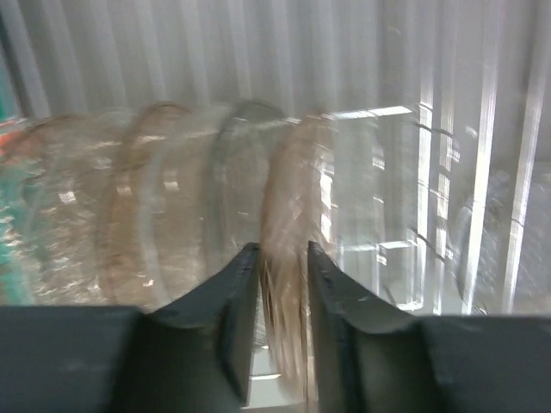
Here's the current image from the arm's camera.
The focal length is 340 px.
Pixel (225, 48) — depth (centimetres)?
25.4 centimetres

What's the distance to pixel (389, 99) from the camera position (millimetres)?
267 millimetres

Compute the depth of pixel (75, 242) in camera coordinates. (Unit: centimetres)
19.2 centimetres

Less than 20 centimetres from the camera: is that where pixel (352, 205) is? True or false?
false

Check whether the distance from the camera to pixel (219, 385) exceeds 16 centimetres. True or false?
false

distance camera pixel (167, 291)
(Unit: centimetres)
15.7 centimetres

